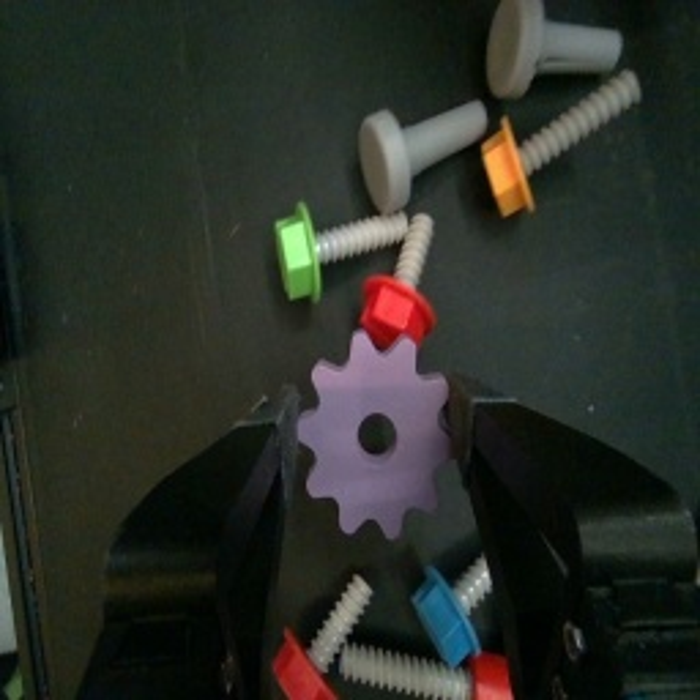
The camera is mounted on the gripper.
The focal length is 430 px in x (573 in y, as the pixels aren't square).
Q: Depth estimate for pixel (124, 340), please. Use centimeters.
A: around 20.7 centimeters
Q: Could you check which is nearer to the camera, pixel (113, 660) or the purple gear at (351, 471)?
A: pixel (113, 660)
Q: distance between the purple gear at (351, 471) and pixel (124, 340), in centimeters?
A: around 13.4 centimeters
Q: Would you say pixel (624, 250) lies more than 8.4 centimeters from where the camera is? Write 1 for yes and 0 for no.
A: 1
